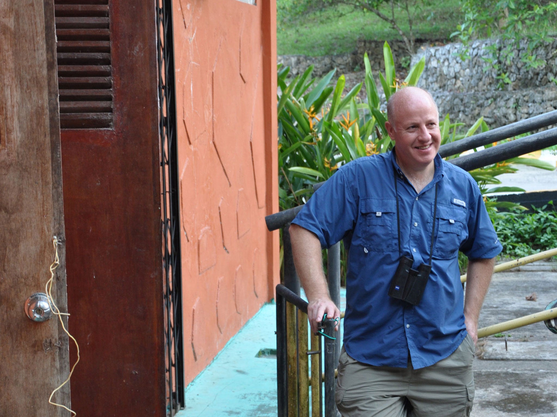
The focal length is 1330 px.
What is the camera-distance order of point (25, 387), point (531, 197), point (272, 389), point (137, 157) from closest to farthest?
point (25, 387) → point (137, 157) → point (272, 389) → point (531, 197)

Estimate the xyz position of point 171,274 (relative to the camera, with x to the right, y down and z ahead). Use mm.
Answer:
(-552, 341, 6879)

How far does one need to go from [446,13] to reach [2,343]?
47.8 meters

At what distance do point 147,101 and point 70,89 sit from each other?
1.17 feet

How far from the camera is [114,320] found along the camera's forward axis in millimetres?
6102

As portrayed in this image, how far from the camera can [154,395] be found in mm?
6090

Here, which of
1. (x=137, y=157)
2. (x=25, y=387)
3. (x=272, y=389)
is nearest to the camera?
(x=25, y=387)

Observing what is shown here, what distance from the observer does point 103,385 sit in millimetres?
6109

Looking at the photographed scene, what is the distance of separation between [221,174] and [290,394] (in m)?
3.90

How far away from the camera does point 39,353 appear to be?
3799mm

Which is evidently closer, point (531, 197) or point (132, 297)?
point (132, 297)

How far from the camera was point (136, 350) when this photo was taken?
6105 millimetres

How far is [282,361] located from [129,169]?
1175 millimetres

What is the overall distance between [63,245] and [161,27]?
2.90 meters

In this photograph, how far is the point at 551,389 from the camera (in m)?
6.50

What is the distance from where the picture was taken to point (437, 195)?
4.16 metres

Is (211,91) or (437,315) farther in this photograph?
(211,91)

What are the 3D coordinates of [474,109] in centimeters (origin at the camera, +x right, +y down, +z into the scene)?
(533, -269, 3616)

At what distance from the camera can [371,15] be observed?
55906mm

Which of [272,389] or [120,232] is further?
[272,389]

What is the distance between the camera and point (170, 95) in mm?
6801

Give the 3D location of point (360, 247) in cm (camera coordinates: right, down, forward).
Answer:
(26, 12, 415)

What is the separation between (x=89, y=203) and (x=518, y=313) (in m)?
4.45
